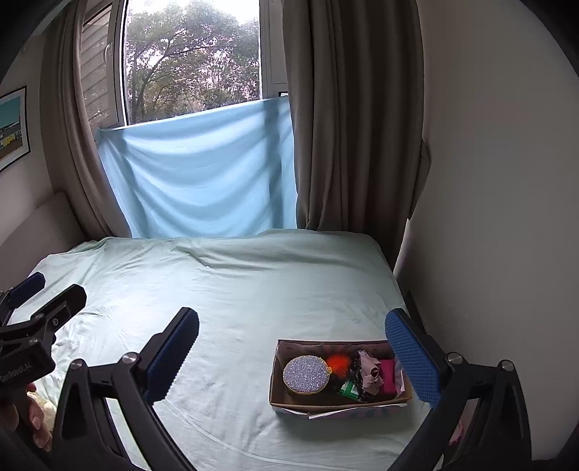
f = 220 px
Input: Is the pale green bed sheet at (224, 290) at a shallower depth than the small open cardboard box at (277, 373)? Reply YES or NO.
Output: NO.
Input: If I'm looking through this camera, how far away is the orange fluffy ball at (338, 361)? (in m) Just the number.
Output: 0.476
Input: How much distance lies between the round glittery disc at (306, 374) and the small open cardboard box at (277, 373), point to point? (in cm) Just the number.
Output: 7.1
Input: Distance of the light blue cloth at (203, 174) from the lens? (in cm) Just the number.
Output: 106.0
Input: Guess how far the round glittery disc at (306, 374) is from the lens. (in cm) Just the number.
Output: 43.4
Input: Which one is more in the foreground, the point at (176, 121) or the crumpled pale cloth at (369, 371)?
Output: crumpled pale cloth at (369, 371)
